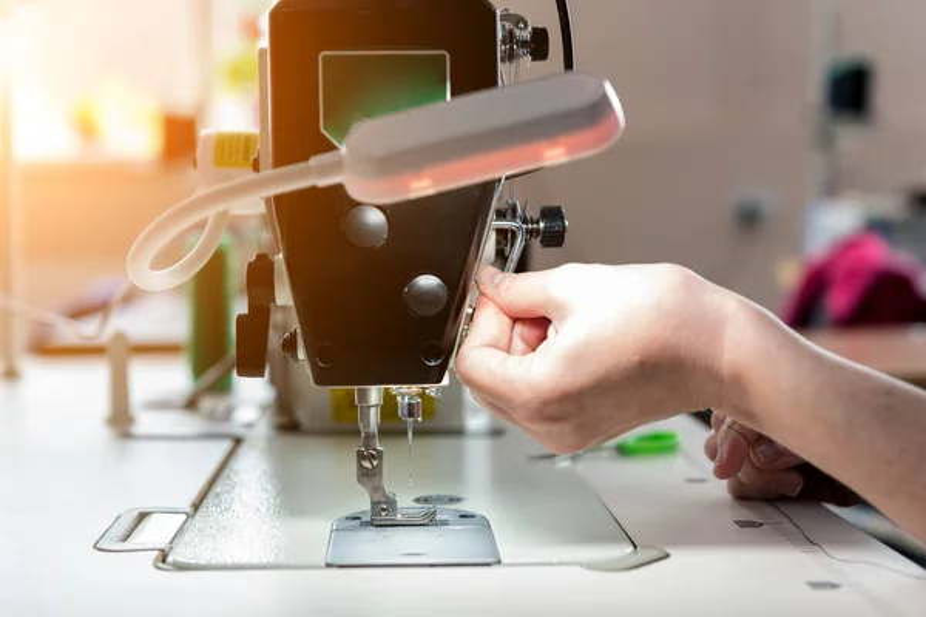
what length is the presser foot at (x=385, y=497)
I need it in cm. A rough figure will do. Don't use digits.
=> four centimetres
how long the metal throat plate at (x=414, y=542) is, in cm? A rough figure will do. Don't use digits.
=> six centimetres
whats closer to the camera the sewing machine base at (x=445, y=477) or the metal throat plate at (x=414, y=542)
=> the metal throat plate
